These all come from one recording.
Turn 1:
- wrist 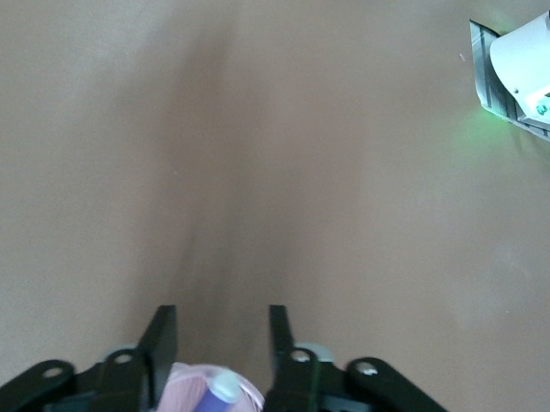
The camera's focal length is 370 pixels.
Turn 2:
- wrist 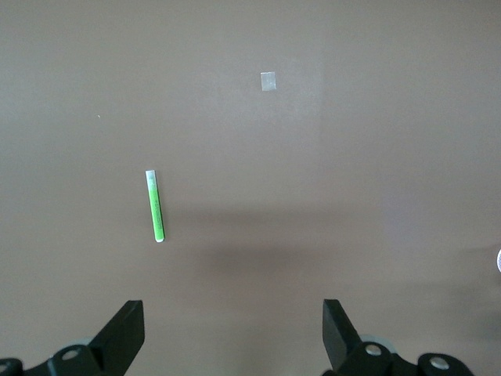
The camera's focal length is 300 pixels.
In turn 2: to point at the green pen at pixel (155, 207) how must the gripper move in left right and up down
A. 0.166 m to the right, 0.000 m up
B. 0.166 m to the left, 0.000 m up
B
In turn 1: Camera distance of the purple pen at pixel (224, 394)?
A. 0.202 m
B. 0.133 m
A
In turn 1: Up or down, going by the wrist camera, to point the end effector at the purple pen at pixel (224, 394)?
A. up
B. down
B
